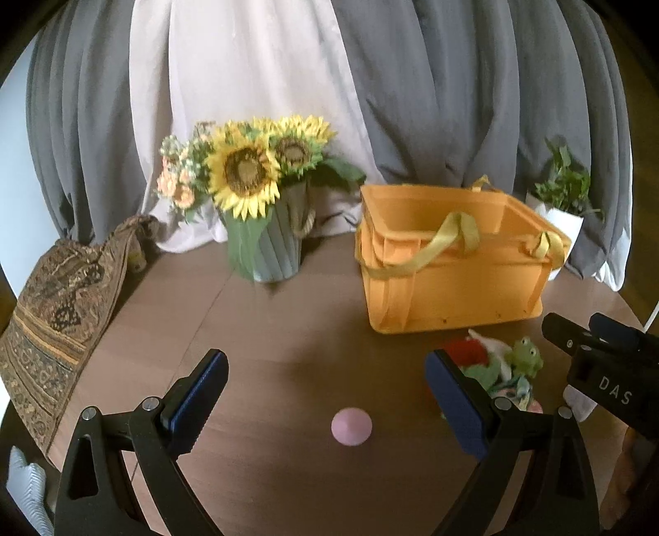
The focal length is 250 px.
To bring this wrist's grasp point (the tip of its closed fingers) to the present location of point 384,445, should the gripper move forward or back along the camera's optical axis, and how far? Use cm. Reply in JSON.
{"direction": "forward", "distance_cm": 6.8}

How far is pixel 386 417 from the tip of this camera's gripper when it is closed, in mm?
152

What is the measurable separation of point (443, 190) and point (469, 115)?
0.199 m

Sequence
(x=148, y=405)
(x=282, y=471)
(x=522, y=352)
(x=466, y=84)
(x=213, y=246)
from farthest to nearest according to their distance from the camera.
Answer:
(x=213, y=246) → (x=466, y=84) → (x=522, y=352) → (x=282, y=471) → (x=148, y=405)

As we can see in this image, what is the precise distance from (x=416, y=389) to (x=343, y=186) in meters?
0.375

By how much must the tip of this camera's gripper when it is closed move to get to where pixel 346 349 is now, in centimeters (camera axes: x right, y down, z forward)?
(2.5, 5.0, 16.9)

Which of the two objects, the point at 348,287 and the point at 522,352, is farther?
the point at 348,287

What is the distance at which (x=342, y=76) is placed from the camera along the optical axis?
379mm

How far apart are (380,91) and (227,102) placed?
284 mm

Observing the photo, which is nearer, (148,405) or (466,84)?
(148,405)

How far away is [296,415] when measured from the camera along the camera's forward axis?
232mm

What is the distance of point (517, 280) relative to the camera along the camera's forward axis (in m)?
0.267

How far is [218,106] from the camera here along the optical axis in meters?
0.348

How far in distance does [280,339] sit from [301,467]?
0.168 metres

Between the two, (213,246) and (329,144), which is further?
(213,246)

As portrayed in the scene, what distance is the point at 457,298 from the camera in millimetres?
286

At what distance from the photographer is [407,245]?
232mm

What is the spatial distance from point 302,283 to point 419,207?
0.229m

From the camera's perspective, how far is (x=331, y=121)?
1.272 feet

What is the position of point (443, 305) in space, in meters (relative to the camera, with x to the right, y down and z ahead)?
(0.146, 0.032, 0.293)

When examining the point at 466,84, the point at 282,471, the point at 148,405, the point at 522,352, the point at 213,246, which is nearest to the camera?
the point at 148,405

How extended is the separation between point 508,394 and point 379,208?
0.316m

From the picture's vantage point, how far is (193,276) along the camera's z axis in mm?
455

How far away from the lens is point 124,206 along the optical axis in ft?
1.626

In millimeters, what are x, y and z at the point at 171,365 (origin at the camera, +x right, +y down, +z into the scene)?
(-209, 115, 282)

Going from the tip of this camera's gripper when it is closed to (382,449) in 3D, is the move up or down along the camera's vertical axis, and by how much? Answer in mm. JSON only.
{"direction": "down", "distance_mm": 124}

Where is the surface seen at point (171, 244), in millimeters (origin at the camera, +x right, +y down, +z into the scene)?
(-386, -88, 541)
